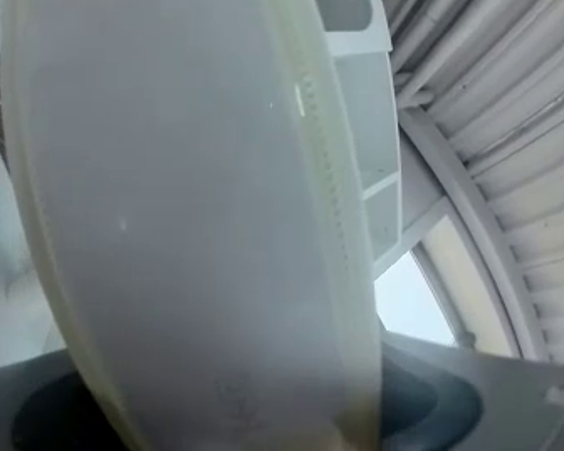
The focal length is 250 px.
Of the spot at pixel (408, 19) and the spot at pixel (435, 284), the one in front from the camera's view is the spot at pixel (408, 19).
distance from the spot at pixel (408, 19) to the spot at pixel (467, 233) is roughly 127 cm
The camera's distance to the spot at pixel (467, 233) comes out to 144 cm.
